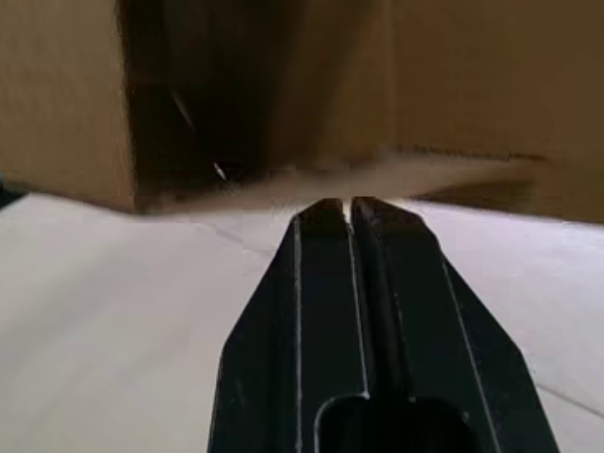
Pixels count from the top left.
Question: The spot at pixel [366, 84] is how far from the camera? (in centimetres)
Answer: 12.7

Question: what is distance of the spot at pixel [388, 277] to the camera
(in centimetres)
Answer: 7.3

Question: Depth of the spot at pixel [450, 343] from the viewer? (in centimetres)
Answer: 6.7

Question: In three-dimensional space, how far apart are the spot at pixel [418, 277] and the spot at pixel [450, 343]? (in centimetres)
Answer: 0.9

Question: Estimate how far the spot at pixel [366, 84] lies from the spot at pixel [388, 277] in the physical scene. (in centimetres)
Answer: 6.3

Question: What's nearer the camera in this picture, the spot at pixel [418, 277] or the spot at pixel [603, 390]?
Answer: spot at pixel [418, 277]

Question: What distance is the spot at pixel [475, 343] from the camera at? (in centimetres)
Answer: 6.8

